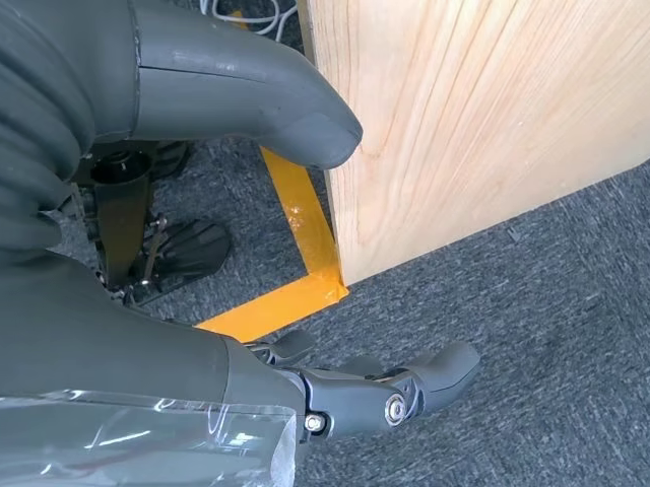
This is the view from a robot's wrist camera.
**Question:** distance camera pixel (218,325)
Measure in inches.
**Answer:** about 30.1 in

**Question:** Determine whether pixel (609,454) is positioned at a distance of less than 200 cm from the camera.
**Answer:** yep

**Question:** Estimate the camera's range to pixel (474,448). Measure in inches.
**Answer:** about 27.5 in

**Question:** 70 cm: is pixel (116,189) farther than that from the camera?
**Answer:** nope

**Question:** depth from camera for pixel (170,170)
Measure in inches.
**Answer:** about 32.0 in

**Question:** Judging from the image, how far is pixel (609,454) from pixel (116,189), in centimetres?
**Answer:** about 82.5 cm

